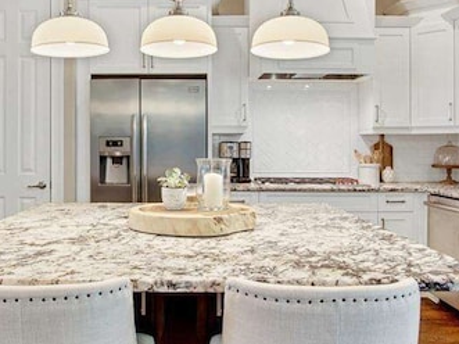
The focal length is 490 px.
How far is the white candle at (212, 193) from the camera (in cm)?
203.5
